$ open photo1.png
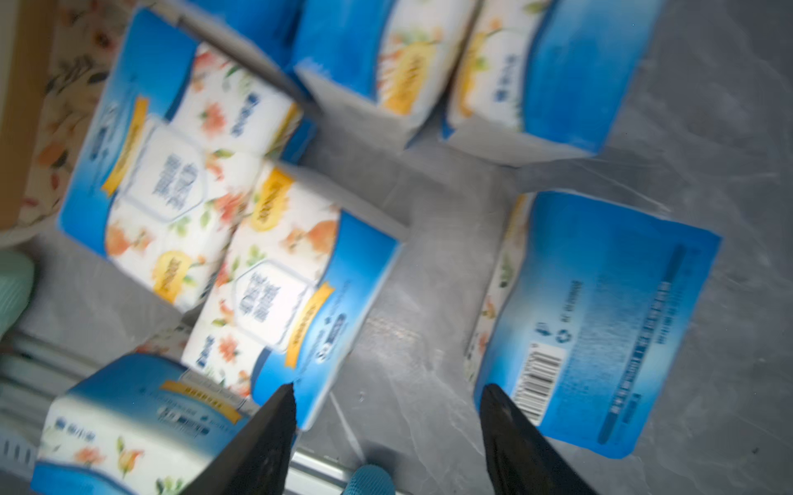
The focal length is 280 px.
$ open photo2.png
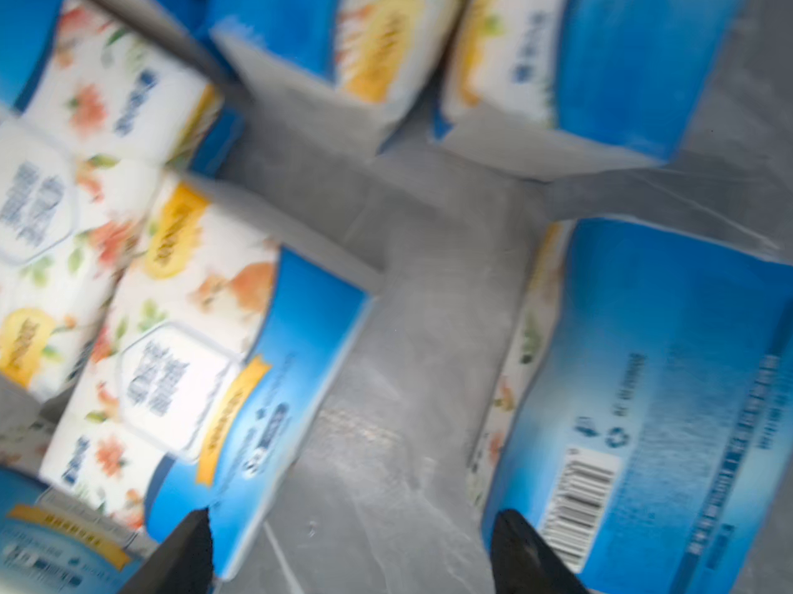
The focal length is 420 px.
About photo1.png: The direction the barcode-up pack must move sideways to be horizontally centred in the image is left.
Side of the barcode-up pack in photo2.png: right.
